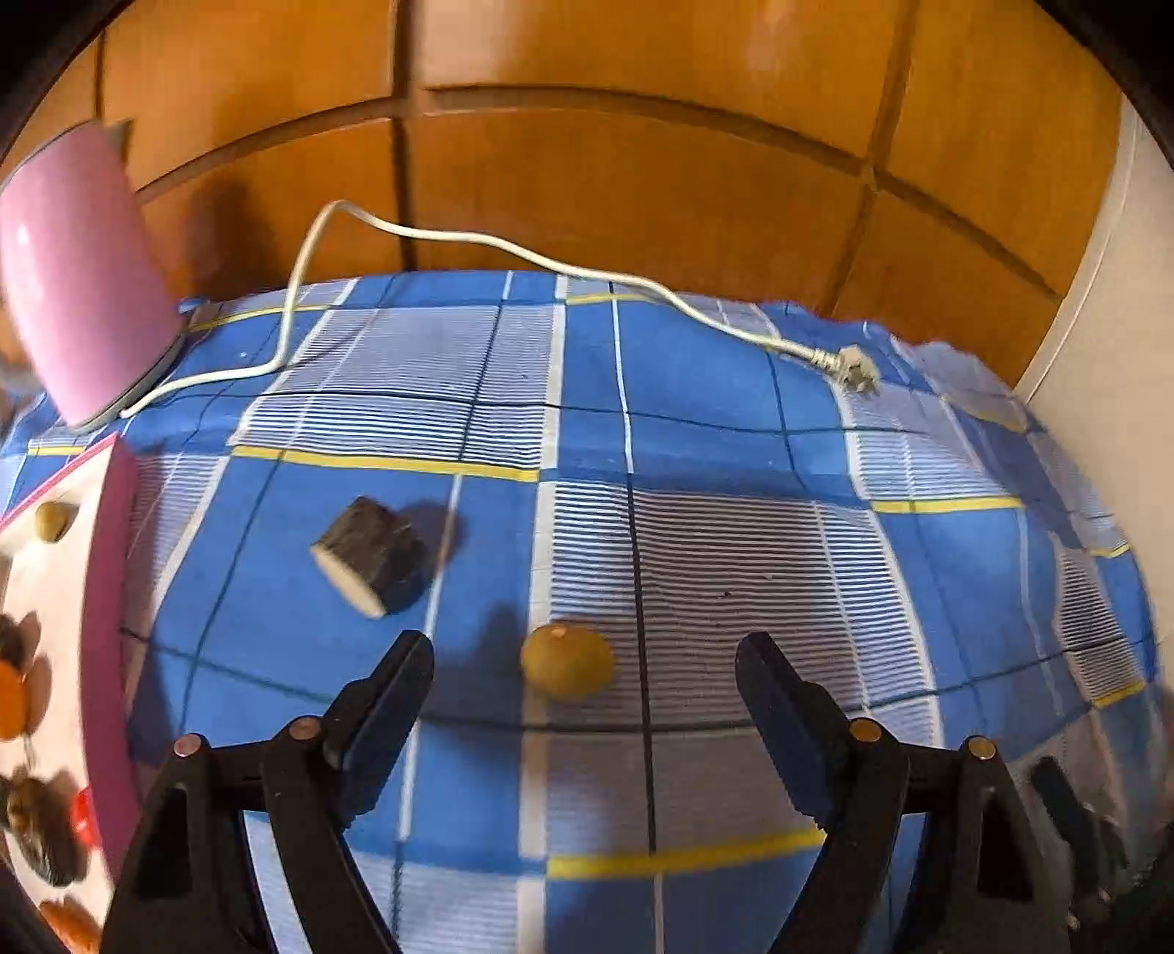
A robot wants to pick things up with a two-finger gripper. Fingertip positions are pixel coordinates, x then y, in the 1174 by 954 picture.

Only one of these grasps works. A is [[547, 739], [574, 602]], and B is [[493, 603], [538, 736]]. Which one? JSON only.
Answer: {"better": "A", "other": "slips"}

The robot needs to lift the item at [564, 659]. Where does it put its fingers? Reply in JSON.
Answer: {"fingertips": [[554, 732], [570, 609]]}

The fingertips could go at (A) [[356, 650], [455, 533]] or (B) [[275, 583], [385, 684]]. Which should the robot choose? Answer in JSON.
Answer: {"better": "A", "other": "misses"}

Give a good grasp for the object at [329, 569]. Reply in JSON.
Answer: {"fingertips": [[337, 649], [418, 504]]}

